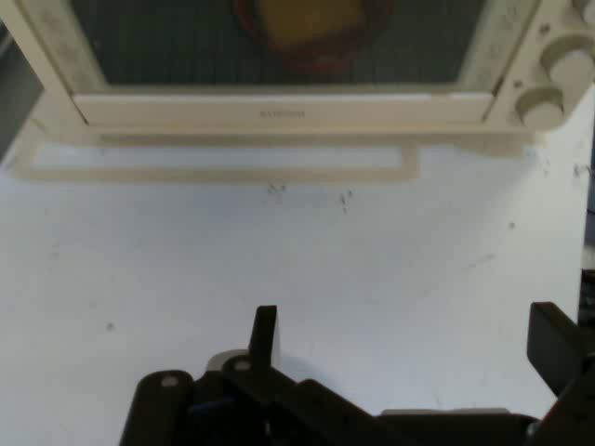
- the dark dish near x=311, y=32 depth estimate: 18.2 inches
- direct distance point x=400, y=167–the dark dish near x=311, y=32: 7.3 inches
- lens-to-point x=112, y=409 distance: 19.1 inches
